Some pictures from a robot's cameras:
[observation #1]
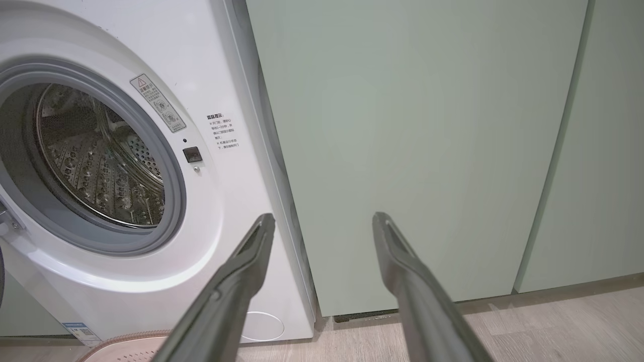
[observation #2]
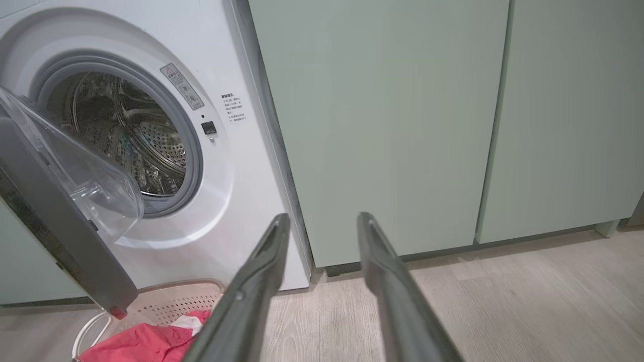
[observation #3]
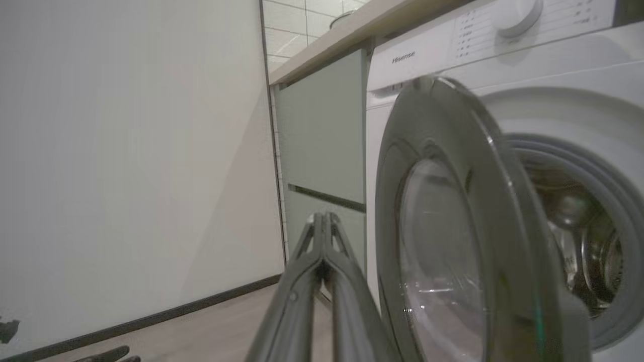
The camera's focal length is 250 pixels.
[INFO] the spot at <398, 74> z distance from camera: 19.8 inches
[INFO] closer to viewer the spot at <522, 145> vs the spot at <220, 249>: The spot at <522, 145>
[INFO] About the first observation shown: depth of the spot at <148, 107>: 13.3 inches
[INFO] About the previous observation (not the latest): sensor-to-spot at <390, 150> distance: 19.7 inches
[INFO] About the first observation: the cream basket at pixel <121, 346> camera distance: 19.8 inches
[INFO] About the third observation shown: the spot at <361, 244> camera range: 27.4 inches
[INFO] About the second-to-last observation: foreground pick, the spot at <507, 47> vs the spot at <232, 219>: The spot at <507, 47>
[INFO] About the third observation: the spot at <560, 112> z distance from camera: 10.5 inches
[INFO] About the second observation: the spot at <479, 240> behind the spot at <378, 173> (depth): 4.2 inches
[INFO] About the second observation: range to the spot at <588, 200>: 22.5 inches
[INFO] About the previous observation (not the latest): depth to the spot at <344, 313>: 24.9 inches
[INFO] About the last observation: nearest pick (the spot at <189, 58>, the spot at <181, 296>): The spot at <189, 58>
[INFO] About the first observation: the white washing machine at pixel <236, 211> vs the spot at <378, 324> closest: The white washing machine at pixel <236, 211>
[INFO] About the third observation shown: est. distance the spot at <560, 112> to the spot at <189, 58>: 42.2 inches
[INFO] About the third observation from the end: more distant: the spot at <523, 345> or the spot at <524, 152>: The spot at <523, 345>
